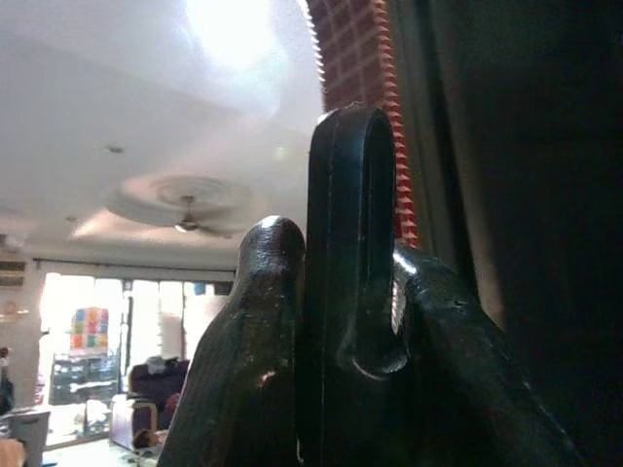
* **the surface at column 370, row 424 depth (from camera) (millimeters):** 65
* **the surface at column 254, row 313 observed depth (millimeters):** 65
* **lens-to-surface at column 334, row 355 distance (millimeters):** 69
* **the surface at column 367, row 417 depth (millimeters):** 65
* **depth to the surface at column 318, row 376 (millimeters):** 69
